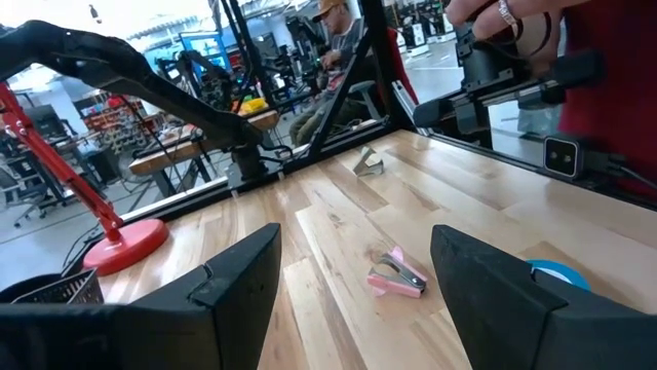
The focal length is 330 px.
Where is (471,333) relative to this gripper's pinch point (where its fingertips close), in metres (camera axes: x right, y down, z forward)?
(0.026, 0.018, -0.025)

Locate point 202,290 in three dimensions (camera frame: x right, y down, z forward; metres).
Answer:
(-0.025, 0.020, 0.065)

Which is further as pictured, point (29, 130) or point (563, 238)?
point (29, 130)

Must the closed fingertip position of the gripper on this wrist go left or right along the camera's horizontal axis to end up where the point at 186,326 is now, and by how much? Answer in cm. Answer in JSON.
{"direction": "left", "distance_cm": 3.2}

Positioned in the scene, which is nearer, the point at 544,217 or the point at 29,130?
the point at 544,217

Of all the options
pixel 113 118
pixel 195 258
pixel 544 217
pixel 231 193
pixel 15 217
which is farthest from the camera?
pixel 15 217

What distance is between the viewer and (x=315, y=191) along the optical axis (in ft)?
2.054

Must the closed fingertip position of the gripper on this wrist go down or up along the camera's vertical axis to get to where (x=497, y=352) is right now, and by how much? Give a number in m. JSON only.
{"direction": "down", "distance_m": 0.018}

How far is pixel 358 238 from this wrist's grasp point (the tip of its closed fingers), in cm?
33.4

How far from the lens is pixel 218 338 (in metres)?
0.060

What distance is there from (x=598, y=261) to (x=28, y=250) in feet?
16.066

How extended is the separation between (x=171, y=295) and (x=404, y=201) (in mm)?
450

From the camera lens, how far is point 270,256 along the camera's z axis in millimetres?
89

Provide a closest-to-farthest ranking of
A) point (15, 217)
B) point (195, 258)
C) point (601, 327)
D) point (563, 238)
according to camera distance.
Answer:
point (601, 327) < point (563, 238) < point (195, 258) < point (15, 217)

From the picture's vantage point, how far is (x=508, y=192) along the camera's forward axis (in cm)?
42.9

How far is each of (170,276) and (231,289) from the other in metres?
0.511

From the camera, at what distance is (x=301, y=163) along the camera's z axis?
774 mm

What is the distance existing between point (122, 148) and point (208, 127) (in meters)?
3.873

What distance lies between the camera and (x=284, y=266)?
43.3 cm

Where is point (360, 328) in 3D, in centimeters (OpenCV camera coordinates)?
(2.8, 12.9, 30.4)

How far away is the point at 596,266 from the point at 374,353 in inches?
8.18

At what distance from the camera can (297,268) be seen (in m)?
0.420

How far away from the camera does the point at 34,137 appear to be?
0.560m

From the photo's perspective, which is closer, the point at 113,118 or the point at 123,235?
the point at 123,235

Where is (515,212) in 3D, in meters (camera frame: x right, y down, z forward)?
(0.217, 0.029, 0.388)

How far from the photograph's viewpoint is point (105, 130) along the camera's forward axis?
3.727 meters

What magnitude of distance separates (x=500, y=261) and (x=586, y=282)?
261 millimetres
